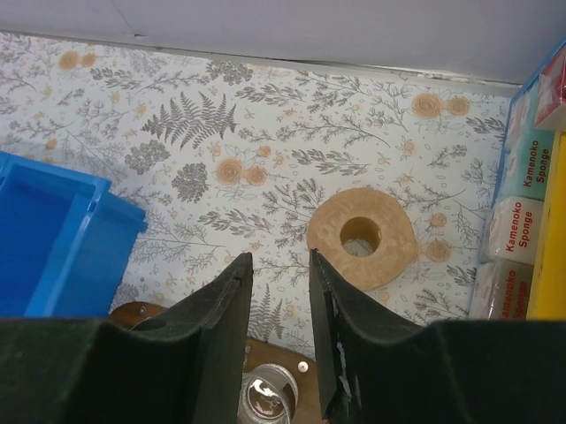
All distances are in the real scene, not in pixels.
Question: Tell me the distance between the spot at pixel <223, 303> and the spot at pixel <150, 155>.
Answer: Roughly 49.7 cm.

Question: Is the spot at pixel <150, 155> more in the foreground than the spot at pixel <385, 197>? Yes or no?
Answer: No.

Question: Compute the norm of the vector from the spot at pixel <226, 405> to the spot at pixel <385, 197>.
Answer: Roughly 29.4 cm.

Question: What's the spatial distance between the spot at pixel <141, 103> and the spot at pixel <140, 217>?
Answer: Roughly 19.9 cm.

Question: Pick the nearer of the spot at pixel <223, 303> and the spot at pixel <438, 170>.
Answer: The spot at pixel <223, 303>.

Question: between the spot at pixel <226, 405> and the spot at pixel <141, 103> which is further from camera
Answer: The spot at pixel <141, 103>.

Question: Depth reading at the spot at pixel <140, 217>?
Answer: Roughly 49.4 cm.

